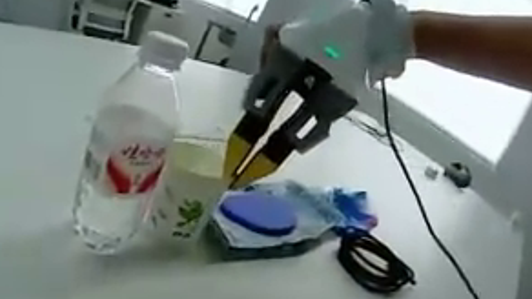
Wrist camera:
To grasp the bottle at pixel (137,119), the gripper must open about 57 millimeters.
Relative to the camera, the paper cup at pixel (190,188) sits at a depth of 313 millimeters.
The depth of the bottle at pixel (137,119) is 248 millimeters.
